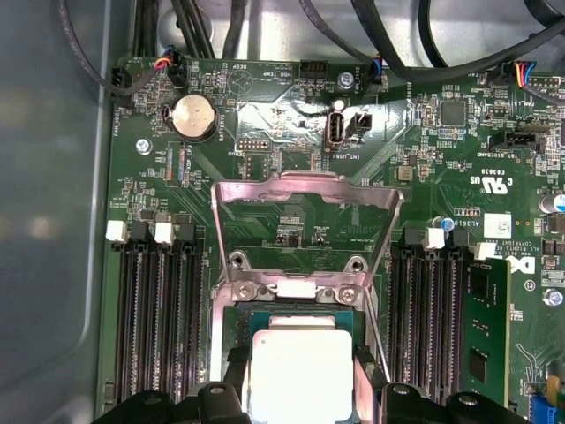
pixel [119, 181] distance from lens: 6 inches
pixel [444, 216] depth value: 6 inches
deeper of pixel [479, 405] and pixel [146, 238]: pixel [146, 238]
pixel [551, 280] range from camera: 6 inches
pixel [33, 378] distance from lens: 5 inches
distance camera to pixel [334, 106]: 6 inches
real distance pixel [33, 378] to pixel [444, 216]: 7 inches
